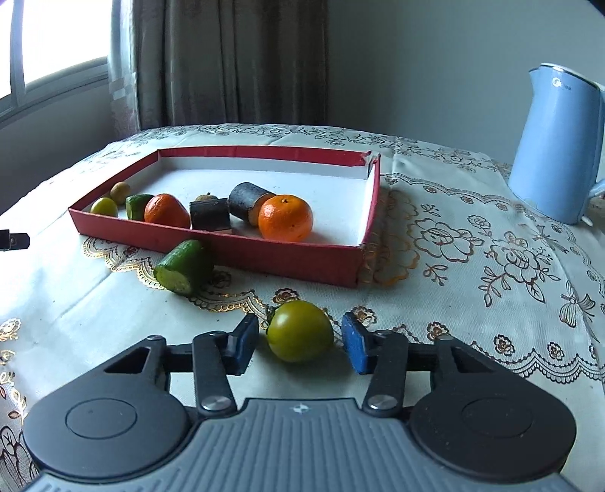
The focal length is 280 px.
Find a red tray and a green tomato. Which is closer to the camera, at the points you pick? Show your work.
Red tray: pixel (264, 253), depth ≈ 19.0 cm
Green tomato: pixel (300, 330), depth ≈ 13.6 cm
Comparison: 13.6 < 19.0
Closer: green tomato
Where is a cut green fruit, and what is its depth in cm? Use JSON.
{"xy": [181, 267], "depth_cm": 17.4}
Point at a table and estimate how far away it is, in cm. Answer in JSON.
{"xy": [472, 273], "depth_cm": 20.5}
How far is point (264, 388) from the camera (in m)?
0.136
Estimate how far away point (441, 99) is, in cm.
83.6
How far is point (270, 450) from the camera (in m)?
0.044
